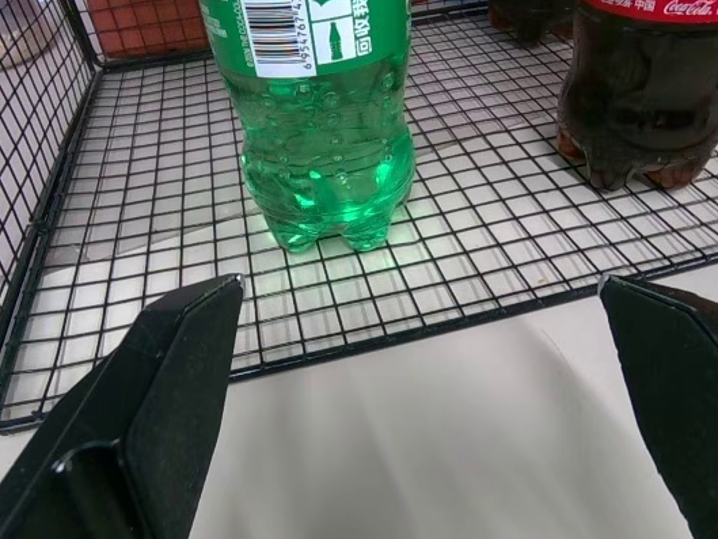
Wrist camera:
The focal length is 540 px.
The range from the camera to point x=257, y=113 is 0.16 metres.
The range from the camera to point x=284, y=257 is 0.20 metres.
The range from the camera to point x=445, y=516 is 0.13 metres.
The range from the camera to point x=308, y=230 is 0.18 metres.
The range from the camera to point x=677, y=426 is 0.08 metres.
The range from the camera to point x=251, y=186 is 0.18 metres.
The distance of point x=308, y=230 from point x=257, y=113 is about 0.04 metres.
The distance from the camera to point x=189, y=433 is 0.08 metres.
